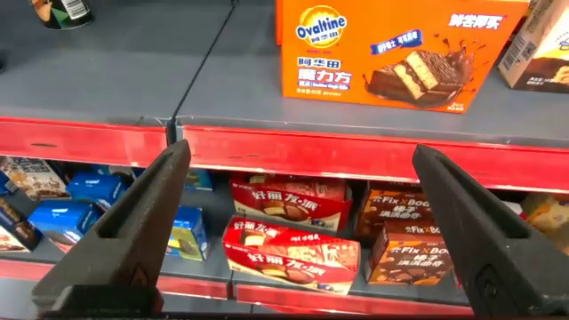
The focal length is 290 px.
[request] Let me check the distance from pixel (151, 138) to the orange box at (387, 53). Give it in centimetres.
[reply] ~21.9 centimetres
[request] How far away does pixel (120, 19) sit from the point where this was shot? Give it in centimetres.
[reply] ~42.5 centimetres
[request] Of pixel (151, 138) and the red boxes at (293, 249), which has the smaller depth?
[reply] pixel (151, 138)
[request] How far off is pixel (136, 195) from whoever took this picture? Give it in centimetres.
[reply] ~8.9 centimetres
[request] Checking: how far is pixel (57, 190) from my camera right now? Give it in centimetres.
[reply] ~67.6 centimetres
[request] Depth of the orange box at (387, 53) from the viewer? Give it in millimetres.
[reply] ~234 millimetres
